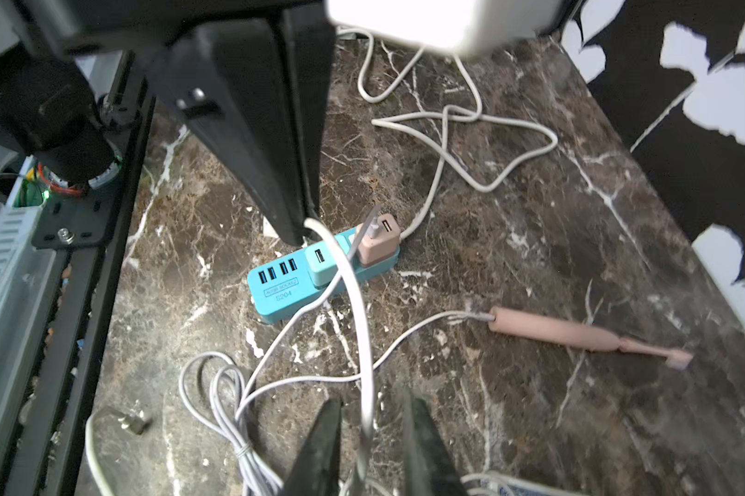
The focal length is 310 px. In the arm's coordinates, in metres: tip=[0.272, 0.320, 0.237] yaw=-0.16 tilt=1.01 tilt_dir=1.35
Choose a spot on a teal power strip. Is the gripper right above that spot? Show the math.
Teal power strip: at (288, 282)
Going straight down, the gripper lands at: (365, 416)
Gap right in the image ≈ -0.063 m
Gap up in the image ≈ 0.116 m
Image right, in the arm's axes = (cos(yaw), sin(yaw)) = (cos(-0.16), sin(-0.16)) = (0.987, -0.159)
Image up, in the arm's axes = (-sin(yaw), cos(yaw)) = (0.159, 0.987)
Move = gap right · image right + gap up · image up = -0.063 · (0.987, -0.159) + 0.116 · (0.159, 0.987) = (-0.044, 0.125) m
Target = tip + move = (0.272, 0.320) + (-0.044, 0.125) = (0.228, 0.445) m
Distance to move = √((-0.044)² + 0.125²) = 0.133 m
Lined up (within 0.02 m)? 0.133 ≥ 0.02, so no
